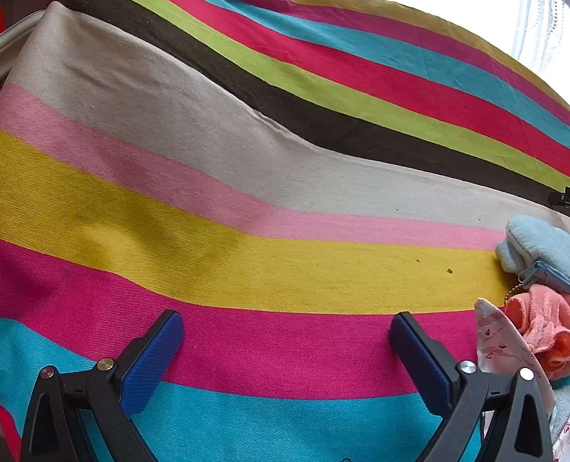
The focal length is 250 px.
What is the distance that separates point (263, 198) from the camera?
0.150 meters

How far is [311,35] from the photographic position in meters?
0.224

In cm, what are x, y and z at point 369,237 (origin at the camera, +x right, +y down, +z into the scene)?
(5.0, 0.4, 14.2)

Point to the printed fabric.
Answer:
[499, 348]

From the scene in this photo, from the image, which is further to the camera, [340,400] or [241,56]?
[241,56]

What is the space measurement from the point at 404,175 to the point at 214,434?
0.208m

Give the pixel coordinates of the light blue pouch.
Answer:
(544,252)

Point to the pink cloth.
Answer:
(548, 324)

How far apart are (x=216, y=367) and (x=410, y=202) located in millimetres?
160

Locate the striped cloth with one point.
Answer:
[219,212]

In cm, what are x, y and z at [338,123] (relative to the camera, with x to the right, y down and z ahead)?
(4.5, -9.0, 19.0)

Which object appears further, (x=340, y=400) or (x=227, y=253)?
(x=227, y=253)

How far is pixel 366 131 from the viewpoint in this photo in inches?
7.64

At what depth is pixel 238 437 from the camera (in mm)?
73

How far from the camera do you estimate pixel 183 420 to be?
7.5 centimetres

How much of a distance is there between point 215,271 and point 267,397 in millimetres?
69

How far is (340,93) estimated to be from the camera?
0.669 feet

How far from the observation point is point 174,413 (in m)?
0.076

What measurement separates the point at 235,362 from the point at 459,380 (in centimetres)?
9.0

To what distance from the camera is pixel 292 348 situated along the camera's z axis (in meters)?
0.102
